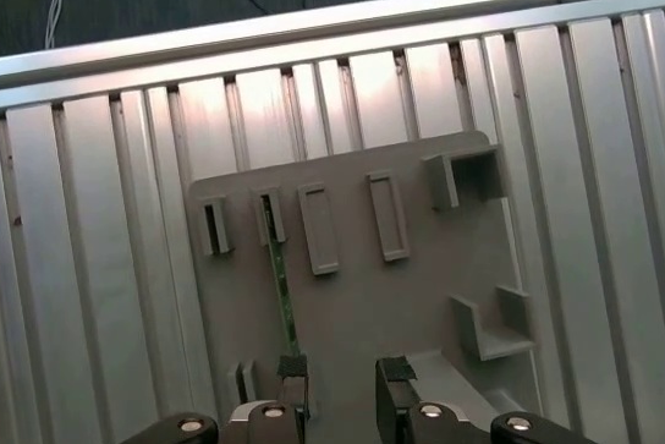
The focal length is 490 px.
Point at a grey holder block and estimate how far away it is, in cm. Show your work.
Position in the image: (467, 177)
Endpoints: (430, 185), (501, 169)
Apparent size = sqrt((501 - 430)^2 + (185 - 169)^2) = 73 px
Actual size: about 4.5 cm
Depth = focal length * actual size / apparent size = 490 * 4.5 / 73 = 30.2 cm
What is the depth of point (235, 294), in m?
0.32
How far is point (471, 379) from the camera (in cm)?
32.5
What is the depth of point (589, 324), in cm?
33.4
